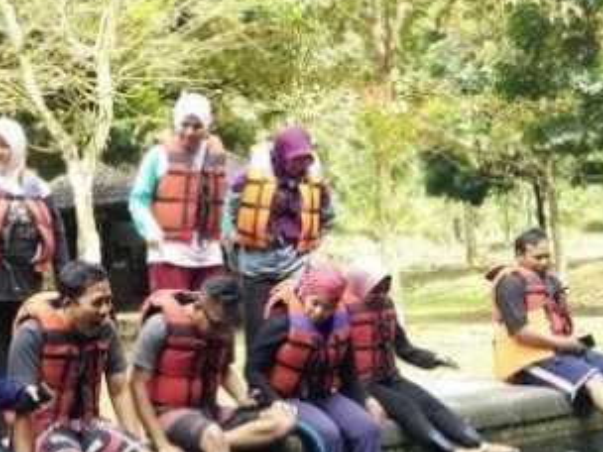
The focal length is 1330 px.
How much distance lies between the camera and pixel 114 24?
35.0ft

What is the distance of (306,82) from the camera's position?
15241 mm

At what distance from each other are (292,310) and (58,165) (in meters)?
12.5

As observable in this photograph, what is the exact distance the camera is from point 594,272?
2566 centimetres

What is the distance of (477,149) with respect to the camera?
71.2ft

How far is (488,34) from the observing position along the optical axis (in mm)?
19902

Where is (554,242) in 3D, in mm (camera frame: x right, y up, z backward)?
(4263, -283, -22898)

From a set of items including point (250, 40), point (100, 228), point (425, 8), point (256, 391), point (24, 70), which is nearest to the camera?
point (256, 391)

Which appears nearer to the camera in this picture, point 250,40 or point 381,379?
point 381,379

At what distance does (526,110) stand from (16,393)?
47.2 ft

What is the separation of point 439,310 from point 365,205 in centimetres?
245

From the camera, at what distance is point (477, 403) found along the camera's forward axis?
7721 mm

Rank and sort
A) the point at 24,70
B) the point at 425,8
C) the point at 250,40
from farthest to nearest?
the point at 425,8, the point at 250,40, the point at 24,70

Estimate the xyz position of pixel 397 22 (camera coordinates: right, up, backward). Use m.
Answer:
(1.05, 2.24, -14.70)

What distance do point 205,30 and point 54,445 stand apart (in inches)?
343

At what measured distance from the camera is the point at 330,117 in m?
14.5

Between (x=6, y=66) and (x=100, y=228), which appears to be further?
(x=100, y=228)

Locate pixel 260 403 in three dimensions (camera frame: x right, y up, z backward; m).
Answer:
(-0.20, -0.87, -6.52)

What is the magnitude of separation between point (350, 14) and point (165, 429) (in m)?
9.54

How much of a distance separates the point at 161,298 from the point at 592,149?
14546mm

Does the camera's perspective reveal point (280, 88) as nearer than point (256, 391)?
No

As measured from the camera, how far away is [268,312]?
6.73 meters

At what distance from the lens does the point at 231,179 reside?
7.58m
